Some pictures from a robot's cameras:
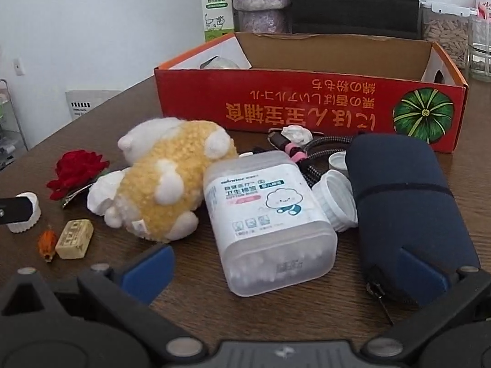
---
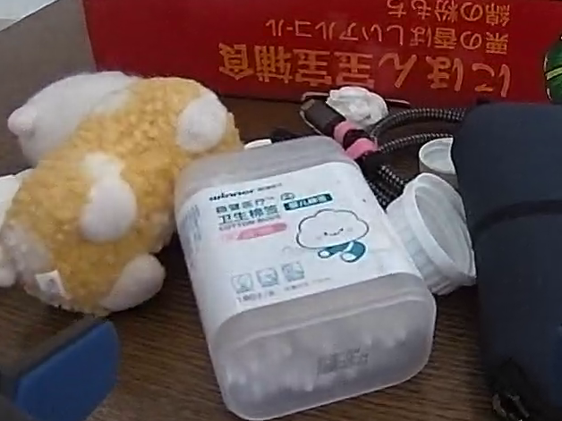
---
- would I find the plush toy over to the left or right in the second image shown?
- Left.
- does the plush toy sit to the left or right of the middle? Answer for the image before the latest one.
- Left.
